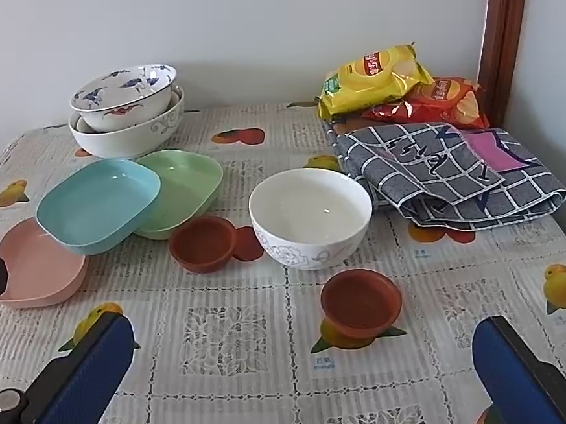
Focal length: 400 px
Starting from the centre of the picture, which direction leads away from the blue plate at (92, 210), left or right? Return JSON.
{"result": "right"}
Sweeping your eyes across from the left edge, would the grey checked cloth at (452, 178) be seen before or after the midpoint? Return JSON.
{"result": "after"}
